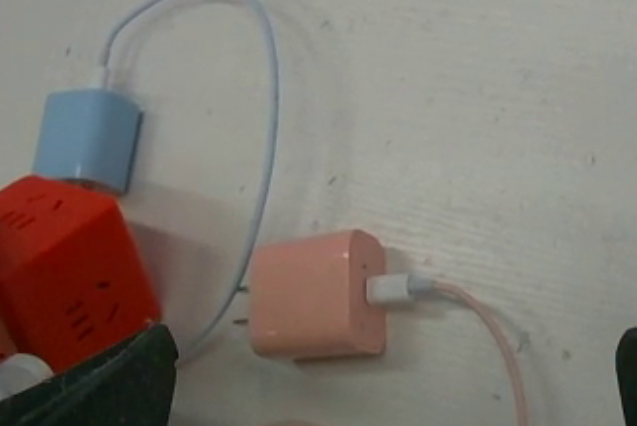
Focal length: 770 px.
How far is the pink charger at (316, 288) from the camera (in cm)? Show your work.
Actual size ≈ 4.2 cm
Endpoints: (316, 236), (316, 358)
Size in the image = 358 - 236 = 122 px
Distance from the camera = focal length * actual size / size in the image = 770 * 4.2 / 122 = 26.5 cm
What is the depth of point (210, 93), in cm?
34.4
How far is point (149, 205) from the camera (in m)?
0.346
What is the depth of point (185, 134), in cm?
34.6
